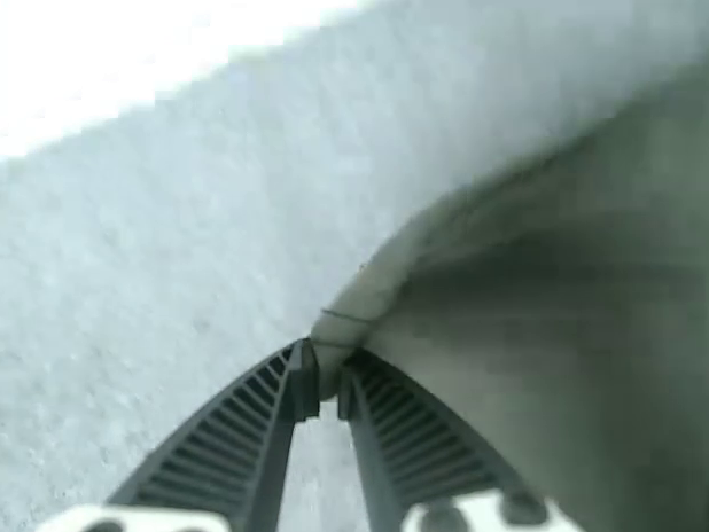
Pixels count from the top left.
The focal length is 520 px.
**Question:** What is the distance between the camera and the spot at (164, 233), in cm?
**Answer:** Maybe 37.2 centimetres.

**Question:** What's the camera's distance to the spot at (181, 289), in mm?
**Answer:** Roughly 361 millimetres from the viewpoint.

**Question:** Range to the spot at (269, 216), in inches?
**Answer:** It's 13.9 inches away.

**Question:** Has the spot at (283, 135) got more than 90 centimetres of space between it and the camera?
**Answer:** Nope

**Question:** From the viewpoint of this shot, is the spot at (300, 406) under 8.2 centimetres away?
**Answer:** Nope

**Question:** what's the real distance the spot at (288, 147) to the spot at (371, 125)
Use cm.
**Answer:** Somewhere around 5.9 centimetres.

